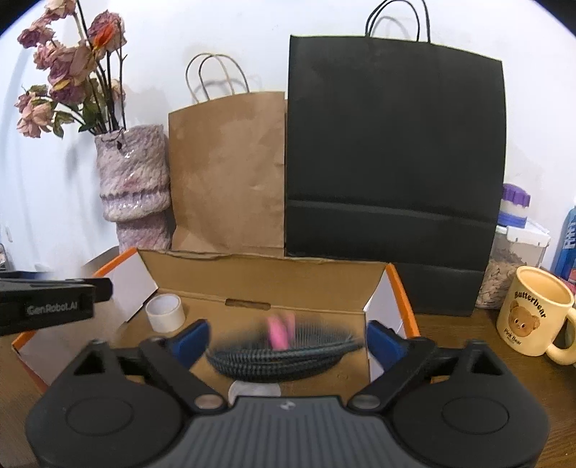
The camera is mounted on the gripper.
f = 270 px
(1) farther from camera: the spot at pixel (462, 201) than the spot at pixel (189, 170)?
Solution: No
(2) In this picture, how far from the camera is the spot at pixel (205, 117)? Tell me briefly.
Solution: Maybe 336 mm.
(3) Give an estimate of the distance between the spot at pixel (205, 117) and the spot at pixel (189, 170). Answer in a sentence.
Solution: It comes to 86 mm.
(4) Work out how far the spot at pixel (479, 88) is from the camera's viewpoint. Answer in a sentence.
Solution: The camera is 186 mm from the spot at pixel (479, 88).
